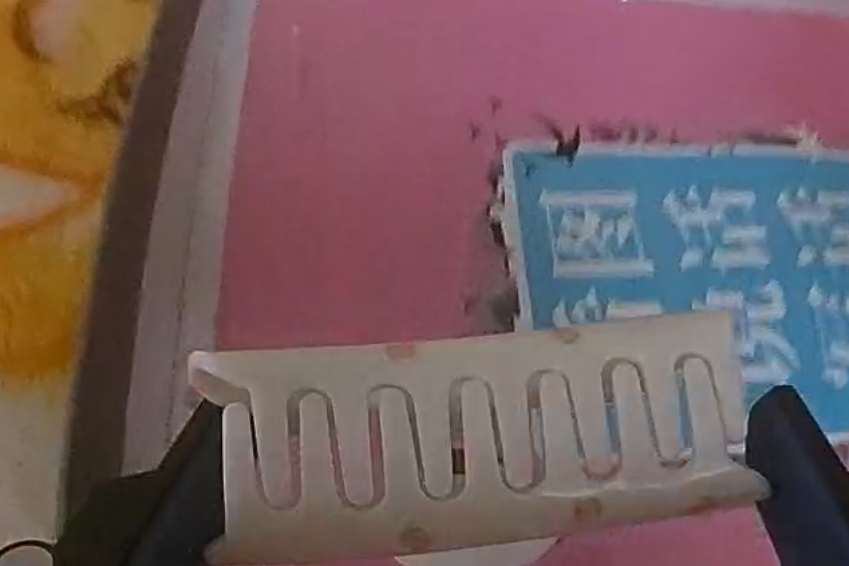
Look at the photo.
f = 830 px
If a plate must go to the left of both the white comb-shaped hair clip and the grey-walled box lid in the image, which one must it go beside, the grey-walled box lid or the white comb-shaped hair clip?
The grey-walled box lid
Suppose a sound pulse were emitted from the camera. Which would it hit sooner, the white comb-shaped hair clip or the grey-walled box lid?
The white comb-shaped hair clip
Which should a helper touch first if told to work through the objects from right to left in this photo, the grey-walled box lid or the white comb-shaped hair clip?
The white comb-shaped hair clip
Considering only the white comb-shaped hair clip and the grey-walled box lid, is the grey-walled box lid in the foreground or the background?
The background
